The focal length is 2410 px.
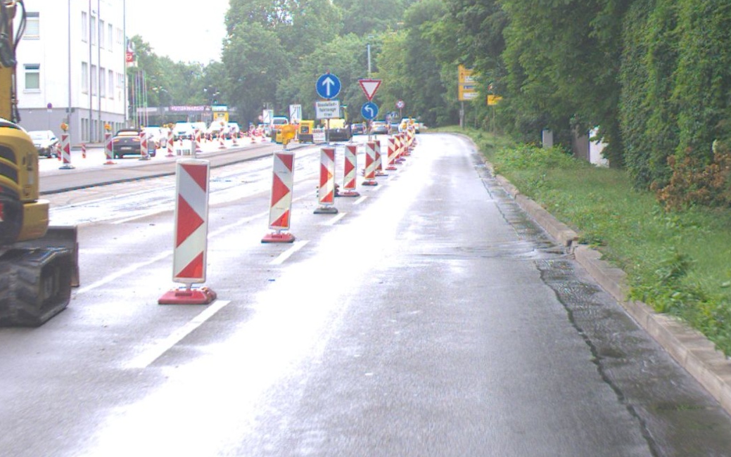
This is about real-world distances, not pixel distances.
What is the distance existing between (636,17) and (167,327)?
32049 millimetres

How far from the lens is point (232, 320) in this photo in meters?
19.1

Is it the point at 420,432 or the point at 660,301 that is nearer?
the point at 420,432

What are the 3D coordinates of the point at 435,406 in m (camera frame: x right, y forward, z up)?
(0.39, 13.34, -0.98)

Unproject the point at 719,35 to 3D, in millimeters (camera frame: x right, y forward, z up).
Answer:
(5430, 36781, 2943)

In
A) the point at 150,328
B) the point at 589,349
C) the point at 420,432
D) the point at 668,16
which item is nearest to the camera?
the point at 420,432

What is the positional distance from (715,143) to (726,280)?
1772cm

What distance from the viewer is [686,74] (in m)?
41.3

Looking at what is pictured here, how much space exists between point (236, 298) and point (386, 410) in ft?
27.7

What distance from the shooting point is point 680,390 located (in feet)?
45.8

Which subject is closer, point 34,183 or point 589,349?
point 589,349

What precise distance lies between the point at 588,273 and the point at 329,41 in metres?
32.4

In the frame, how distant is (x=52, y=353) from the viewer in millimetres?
16243

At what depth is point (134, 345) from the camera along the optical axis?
16979 millimetres

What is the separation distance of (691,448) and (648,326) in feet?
23.9

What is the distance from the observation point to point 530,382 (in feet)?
47.8

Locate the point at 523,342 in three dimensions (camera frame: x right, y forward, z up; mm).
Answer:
(1130, 17280, -814)

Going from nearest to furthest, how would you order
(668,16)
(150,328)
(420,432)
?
(420,432)
(150,328)
(668,16)

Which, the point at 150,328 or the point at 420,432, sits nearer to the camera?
the point at 420,432

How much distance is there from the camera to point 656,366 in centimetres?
1558

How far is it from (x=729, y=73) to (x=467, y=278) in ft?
41.9

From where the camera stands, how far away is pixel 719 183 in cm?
3680

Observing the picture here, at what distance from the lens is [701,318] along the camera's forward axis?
17182 mm
